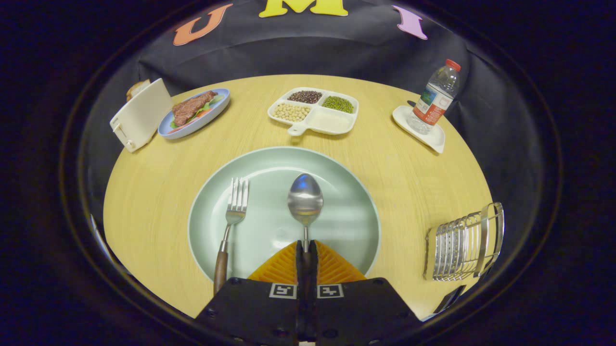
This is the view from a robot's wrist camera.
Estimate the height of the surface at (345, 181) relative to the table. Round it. Around 2 cm
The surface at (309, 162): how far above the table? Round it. Around 2 cm
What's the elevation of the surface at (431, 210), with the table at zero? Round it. Around 0 cm
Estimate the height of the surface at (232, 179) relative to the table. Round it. Around 2 cm
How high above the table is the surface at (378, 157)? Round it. Around 0 cm
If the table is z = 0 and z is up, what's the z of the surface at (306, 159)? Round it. Around 2 cm
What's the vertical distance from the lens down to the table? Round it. Around 17 cm
